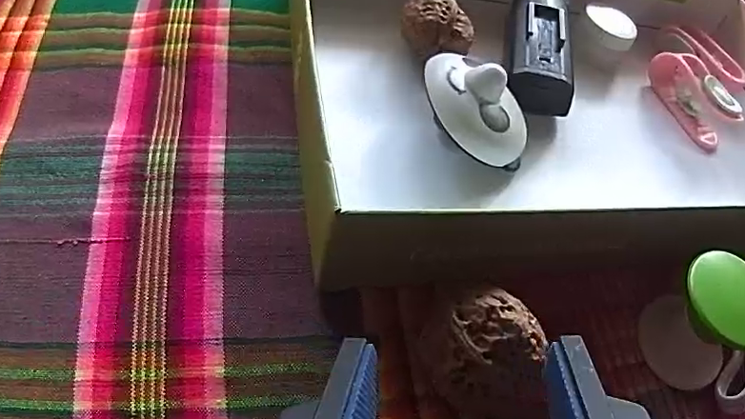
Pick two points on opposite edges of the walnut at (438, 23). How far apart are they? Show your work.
Actual span ≈ 2.5 cm
Edges: (402, 32), (469, 17)
Apparent span = √((469 − 402)² + (32 − 17)²) = 69 px
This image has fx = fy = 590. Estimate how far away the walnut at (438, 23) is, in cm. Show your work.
Distance from the camera = focal length × actual span ÷ apparent span = 590 × 2.5 ÷ 69 = 21.4 cm
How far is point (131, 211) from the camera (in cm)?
14.8
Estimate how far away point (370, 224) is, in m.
0.130
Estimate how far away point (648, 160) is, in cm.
22.9
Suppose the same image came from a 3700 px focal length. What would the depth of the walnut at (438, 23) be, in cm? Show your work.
Distance from the camera = focal length × actual span ÷ apparent span = 3700 × 2.5 ÷ 69 = 134.1 cm
